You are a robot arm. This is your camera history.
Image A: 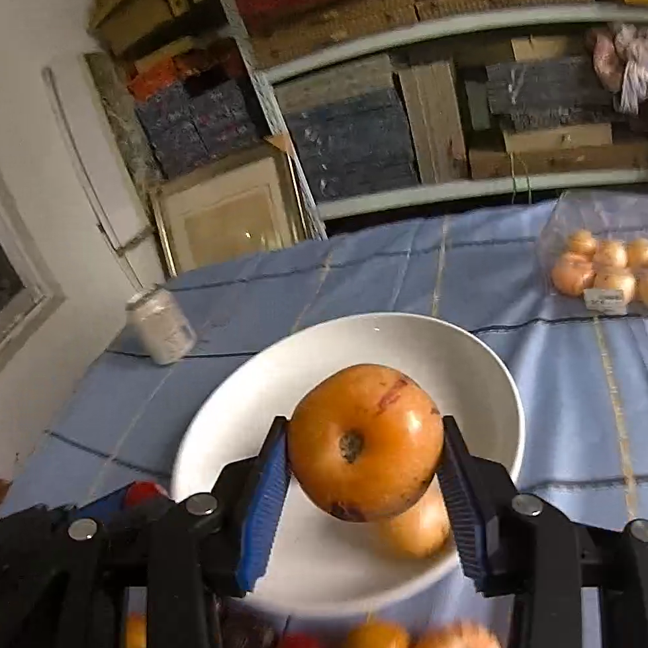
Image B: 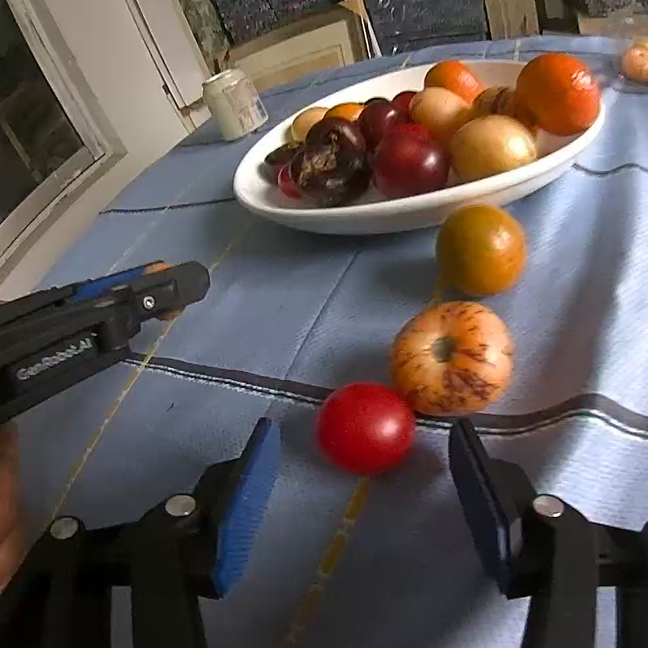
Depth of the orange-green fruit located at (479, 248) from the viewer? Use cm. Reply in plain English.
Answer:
The orange-green fruit located at (479, 248) appears at a camera distance of 14.7 cm.
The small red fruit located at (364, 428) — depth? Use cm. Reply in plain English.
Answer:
Looking through the camera, the small red fruit located at (364, 428) is about 11.7 cm away.
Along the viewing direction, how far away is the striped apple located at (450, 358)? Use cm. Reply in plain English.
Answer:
The range from the camera to the striped apple located at (450, 358) is 12.2 cm.
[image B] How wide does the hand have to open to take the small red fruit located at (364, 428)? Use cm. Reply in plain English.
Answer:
To fit around the small red fruit located at (364, 428), the fingers should spread 3.1 cm.
